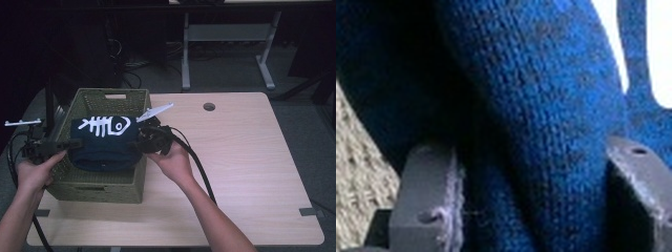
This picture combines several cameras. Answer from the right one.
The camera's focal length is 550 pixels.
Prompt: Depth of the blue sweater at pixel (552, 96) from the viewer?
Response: Around 8.8 centimeters

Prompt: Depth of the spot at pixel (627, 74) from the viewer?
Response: Around 15.0 centimeters

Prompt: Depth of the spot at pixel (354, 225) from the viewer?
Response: Around 26.1 centimeters

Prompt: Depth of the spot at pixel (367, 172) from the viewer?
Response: Around 28.3 centimeters

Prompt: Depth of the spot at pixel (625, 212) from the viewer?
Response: Around 8.5 centimeters

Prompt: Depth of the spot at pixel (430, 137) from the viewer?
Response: Around 11.0 centimeters

